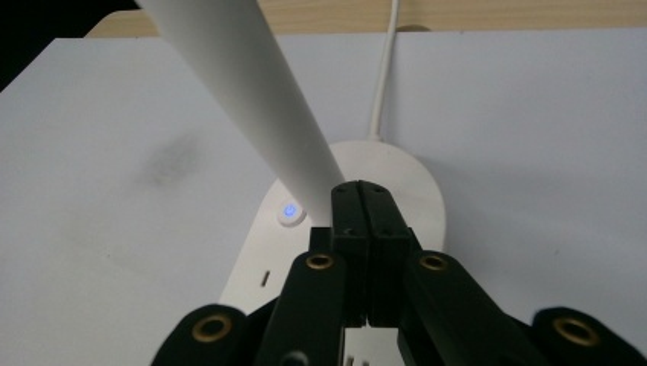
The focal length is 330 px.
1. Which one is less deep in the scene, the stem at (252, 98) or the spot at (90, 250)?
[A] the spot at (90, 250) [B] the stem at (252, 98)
B
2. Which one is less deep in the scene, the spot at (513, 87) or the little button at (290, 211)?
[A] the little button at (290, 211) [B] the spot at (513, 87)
A
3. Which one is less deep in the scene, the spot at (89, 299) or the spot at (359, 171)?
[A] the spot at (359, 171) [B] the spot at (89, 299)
A
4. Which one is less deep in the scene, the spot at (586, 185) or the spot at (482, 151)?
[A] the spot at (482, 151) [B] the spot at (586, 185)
B
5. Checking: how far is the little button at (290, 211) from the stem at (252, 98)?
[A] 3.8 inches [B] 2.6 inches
A
